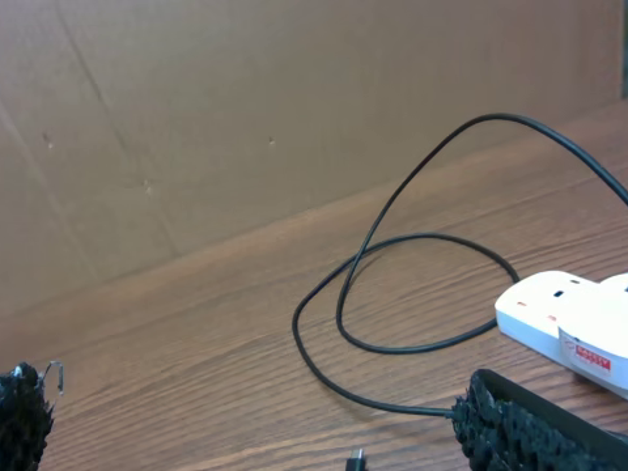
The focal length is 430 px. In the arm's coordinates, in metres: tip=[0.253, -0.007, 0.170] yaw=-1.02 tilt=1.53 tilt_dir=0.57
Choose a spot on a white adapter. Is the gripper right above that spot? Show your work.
White adapter: at (607, 331)
Where the gripper would land: below the picture
Offset right in the picture ≈ 0.147 m
Offset up in the picture ≈ 0.111 m
Picture right, in the arm's axes = (cos(yaw), sin(yaw)) = (cos(-1.02), sin(-1.02)) = (0.523, -0.852)
Picture up, in the arm's axes = (-sin(yaw), cos(yaw)) = (0.852, 0.523)
Move = offset right * picture right + offset up * picture up = 0.147 * (0.523, -0.852) + 0.111 * (0.852, 0.523) = (0.171, -0.067) m
Goal = tip + move = (0.253, -0.007) + (0.171, -0.067) = (0.424, -0.074) m
Distance to move = sqrt(0.171^2 + (-0.067)^2) = 0.184 m
Lined up (within 0.02 m)? 0.184 >= 0.02, so no
